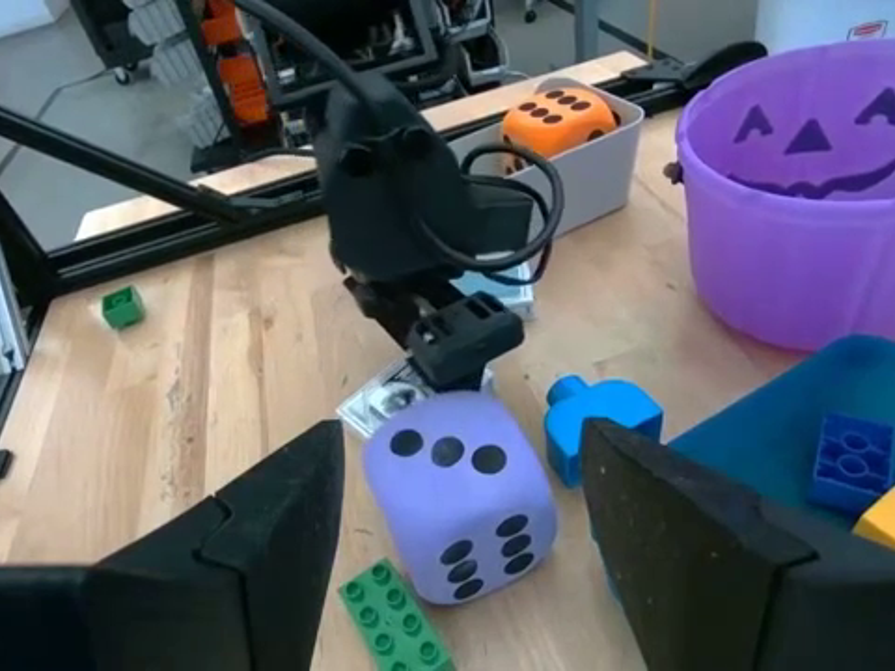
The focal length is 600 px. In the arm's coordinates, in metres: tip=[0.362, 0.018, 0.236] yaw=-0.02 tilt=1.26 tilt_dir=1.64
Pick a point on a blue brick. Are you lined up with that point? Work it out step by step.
Blue brick: at (853, 478)
Going straight down, the gripper lands: below the picture
Offset right in the picture ≈ 0.168 m
Offset up in the picture ≈ 0.114 m
Picture right, in the arm's axes = (cos(yaw), sin(yaw)) = (cos(-0.02), sin(-0.02)) = (1.000, -0.020)
Picture up, in the arm's axes = (-sin(yaw), cos(yaw)) = (0.020, 1.000)
Move = offset right × picture right + offset up × picture up = 0.168 × (1.000, -0.020) + 0.114 × (0.020, 1.000) = (0.170, 0.111) m
New position = tip + move = (0.362, 0.018) + (0.170, 0.111) = (0.532, 0.129) m
Distance to move = √(0.170² + 0.111²) = 0.203 m
Lined up (within 0.02 m)? 0.203 ≥ 0.02, so no
